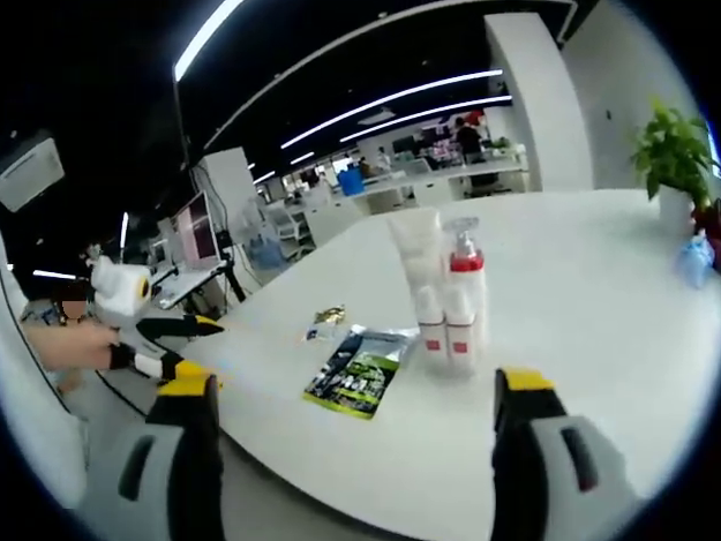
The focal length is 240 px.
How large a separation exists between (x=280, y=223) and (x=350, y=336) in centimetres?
359.2

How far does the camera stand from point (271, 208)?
12.037 feet

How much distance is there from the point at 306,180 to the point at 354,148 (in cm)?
144.5

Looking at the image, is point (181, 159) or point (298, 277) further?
point (298, 277)

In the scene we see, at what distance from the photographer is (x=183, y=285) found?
62.6 centimetres

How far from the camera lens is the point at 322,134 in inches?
200.17

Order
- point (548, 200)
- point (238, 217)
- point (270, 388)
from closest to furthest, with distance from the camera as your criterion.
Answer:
1. point (270, 388)
2. point (548, 200)
3. point (238, 217)

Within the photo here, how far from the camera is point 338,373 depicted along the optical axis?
32.1 cm

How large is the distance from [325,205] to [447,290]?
2.946m

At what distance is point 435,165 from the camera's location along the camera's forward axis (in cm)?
351.4

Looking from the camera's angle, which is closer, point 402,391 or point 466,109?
point 402,391

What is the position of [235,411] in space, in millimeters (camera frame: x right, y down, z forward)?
(-189, 216, 287)

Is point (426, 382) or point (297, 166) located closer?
point (426, 382)

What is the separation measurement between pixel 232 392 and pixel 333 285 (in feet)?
1.183

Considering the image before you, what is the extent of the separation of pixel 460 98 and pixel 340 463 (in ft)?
20.841

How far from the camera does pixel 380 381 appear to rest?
0.938 feet

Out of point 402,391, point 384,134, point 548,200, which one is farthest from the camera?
point 384,134

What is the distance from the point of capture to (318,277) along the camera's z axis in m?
0.697

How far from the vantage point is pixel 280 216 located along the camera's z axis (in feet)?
11.859

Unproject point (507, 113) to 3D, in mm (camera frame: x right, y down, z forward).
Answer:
(3472, -3660, 3991)

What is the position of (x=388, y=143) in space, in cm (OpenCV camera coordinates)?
(69.4, -311.6, 533.3)

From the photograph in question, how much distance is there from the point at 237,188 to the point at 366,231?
4.350m

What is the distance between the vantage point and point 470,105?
429.4cm
